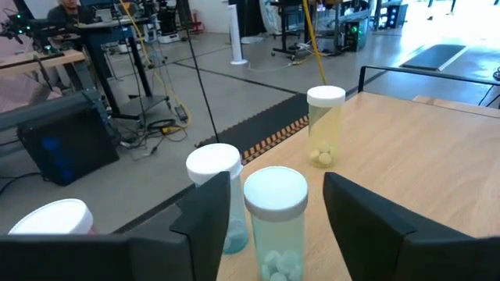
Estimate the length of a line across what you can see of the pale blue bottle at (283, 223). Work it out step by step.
Real span ~ 2.1 cm
Edges: (251, 223), (304, 223)
Span in pixels = 304 - 251 = 53 px
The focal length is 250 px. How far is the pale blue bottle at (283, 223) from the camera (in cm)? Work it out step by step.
Depth = focal length * real span / span in pixels = 250 * 2.1 / 53 = 9.9 cm
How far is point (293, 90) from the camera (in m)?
2.884
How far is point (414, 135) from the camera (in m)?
0.233
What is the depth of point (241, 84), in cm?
320.5
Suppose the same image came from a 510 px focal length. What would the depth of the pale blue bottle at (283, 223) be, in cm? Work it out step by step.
Depth = focal length * real span / span in pixels = 510 * 2.1 / 53 = 20.2 cm
